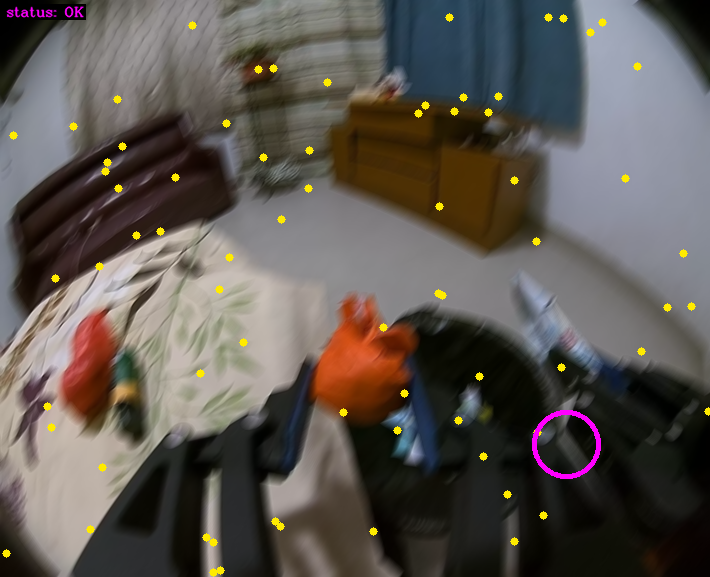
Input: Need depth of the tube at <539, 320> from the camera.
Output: 14.9 cm
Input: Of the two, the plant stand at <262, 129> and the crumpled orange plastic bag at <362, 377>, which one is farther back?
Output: The plant stand
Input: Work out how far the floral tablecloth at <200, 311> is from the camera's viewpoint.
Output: 19.9 cm
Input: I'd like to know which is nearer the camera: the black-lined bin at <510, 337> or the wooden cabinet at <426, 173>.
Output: The black-lined bin
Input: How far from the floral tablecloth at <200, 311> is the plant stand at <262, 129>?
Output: 222.5 cm
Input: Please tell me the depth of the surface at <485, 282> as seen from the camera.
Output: 109.8 cm
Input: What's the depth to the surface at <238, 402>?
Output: 13.9 cm
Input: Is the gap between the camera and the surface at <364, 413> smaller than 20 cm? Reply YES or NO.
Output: YES
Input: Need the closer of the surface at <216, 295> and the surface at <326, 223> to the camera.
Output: The surface at <216, 295>
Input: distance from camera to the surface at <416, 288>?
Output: 109.8 cm
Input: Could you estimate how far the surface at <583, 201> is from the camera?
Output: 104.2 cm
